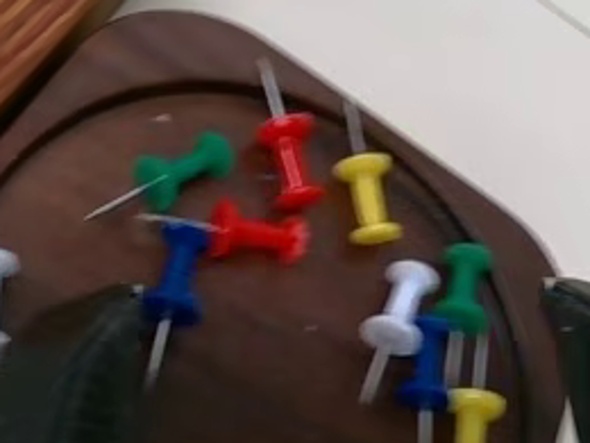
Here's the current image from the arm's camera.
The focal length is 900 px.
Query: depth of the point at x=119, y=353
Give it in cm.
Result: Roughly 9.7 cm
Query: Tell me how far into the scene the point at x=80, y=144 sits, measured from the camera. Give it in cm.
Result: Roughly 12.6 cm
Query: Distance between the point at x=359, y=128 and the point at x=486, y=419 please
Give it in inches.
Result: Roughly 2.0 in
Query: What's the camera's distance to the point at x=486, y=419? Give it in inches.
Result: Roughly 5.4 in
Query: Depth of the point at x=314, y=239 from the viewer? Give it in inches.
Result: Roughly 5.5 in
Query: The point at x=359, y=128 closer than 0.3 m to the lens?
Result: Yes
